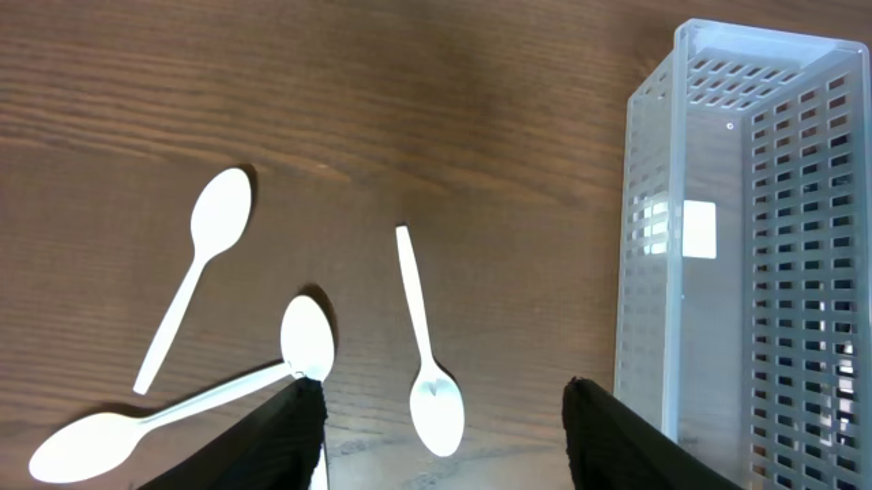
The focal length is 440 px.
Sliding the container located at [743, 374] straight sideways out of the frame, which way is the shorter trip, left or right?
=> right
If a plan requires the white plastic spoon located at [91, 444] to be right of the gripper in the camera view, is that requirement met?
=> no
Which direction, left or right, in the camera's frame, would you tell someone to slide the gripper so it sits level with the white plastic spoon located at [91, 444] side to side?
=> left
